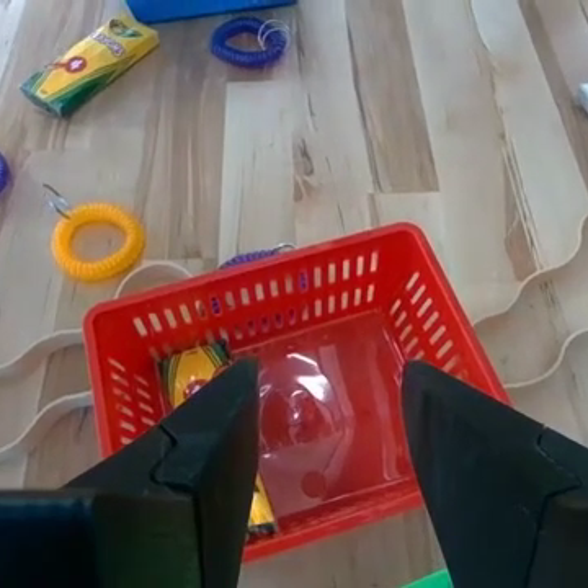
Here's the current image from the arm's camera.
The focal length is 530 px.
Should the gripper head left in the camera's view if it wants to get sideways closer to the yellow packet @ <61, 87>? -> yes
Which sideways direction, left or right, would bring the gripper nearer to the yellow packet @ <61, 87> as the camera sees it? -> left
